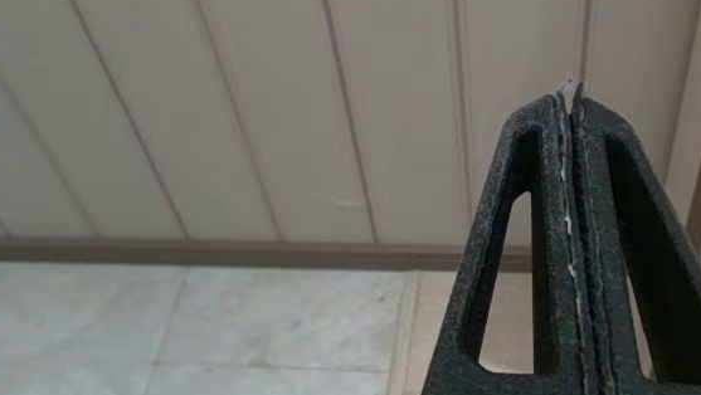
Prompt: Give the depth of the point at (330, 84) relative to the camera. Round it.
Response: approximately 32 in

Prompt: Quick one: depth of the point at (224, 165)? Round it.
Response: approximately 36 in

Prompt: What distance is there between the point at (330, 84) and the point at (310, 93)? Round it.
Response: approximately 1 in

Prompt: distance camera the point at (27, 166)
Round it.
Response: approximately 38 in

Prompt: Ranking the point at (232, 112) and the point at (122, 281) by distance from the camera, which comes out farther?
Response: the point at (122, 281)

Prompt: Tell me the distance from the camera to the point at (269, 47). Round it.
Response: approximately 31 in

